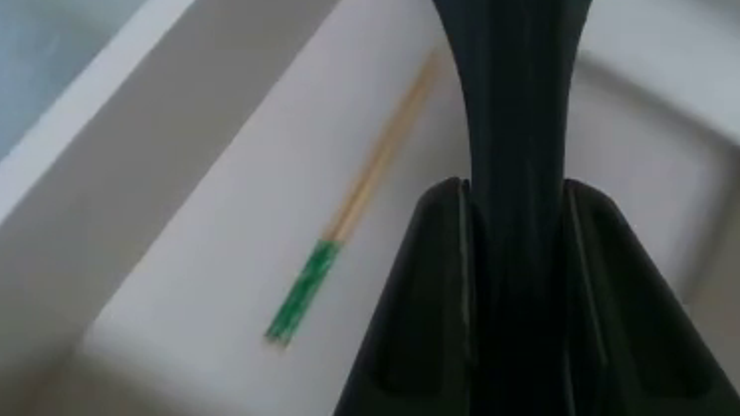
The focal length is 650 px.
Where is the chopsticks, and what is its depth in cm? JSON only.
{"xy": [339, 227], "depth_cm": 44.3}
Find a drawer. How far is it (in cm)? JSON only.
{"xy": [70, 200], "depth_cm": 30.8}
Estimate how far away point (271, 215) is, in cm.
43.8
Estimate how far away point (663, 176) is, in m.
0.495
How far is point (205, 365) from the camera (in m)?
0.408
